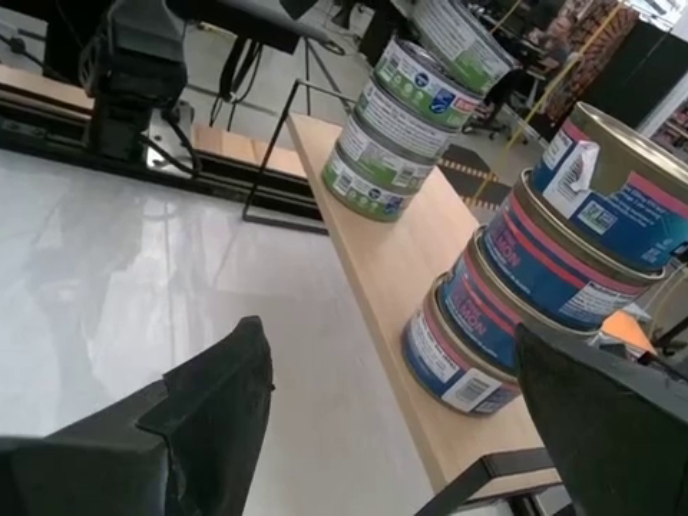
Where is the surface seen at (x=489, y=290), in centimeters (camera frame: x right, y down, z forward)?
(7.5, 1.7, 23.5)

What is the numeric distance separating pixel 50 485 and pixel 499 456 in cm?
21.1

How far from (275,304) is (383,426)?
164mm

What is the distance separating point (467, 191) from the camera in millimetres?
3221

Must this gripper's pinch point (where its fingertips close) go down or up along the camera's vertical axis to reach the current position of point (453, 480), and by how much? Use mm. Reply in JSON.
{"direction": "down", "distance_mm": 90}

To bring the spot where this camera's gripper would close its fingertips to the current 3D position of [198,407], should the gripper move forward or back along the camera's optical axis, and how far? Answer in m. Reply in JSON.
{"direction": "back", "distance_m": 0.040}

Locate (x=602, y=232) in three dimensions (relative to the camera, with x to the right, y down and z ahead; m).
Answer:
(0.114, -0.011, 0.200)

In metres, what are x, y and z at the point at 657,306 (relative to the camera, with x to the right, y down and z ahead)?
(1.982, 0.304, 2.835)

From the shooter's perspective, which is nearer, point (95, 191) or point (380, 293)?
point (380, 293)

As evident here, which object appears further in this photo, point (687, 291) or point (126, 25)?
point (687, 291)

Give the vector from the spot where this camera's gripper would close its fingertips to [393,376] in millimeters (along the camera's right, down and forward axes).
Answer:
(16, 52, 169)

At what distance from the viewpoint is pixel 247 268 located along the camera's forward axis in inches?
20.01

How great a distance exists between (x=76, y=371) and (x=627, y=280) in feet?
1.188

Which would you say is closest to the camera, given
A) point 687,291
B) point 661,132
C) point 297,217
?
point 297,217

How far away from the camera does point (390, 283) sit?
34.0cm

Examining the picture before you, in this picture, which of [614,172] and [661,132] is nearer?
[614,172]

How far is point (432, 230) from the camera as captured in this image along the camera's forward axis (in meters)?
0.435

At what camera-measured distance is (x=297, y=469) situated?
1.191ft

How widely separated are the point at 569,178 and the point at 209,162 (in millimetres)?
486

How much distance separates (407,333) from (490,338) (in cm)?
6.1

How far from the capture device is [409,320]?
0.296m

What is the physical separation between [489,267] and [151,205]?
1.324ft

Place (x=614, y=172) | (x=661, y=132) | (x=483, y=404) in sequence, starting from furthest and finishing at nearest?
(x=661, y=132) > (x=483, y=404) > (x=614, y=172)

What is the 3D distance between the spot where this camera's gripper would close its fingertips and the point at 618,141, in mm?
146

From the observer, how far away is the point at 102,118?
0.488 metres

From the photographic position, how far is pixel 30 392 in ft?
1.046

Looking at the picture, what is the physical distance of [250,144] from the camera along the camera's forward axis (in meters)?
0.714
